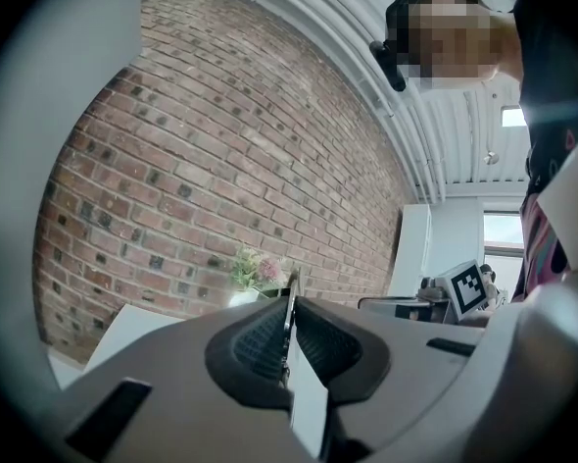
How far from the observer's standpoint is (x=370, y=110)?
1.08 m

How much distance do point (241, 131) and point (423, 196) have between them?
2.95 metres

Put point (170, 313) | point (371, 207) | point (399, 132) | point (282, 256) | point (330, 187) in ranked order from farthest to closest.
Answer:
point (399, 132) > point (371, 207) > point (330, 187) > point (282, 256) > point (170, 313)

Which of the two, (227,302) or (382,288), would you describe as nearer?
(227,302)

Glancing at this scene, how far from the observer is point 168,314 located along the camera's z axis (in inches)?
15.16

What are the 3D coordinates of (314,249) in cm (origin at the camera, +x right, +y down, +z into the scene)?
(13.0, 9.2, 73.5)

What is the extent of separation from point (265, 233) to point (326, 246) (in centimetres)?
36.7

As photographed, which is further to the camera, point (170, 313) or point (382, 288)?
point (382, 288)

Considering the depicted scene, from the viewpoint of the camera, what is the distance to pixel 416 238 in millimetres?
1221

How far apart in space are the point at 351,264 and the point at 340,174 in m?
0.59

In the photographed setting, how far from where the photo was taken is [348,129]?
85.6 cm

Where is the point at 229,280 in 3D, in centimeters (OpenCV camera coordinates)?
(-21.5, 17.7, 50.8)

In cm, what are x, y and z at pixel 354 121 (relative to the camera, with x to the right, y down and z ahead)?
(48.9, -82.8, 89.7)

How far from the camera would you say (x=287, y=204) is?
624mm

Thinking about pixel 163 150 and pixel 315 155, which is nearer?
pixel 163 150

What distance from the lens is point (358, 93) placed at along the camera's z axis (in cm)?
95.3

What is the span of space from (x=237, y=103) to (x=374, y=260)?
1390 millimetres

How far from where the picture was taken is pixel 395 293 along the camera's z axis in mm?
1201

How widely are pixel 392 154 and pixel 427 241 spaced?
102.7cm

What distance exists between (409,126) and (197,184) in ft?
6.34

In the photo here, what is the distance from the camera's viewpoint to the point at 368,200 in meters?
1.03

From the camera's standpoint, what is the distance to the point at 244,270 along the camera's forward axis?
0.41 meters

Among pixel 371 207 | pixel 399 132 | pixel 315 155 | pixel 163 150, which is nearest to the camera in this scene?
pixel 163 150
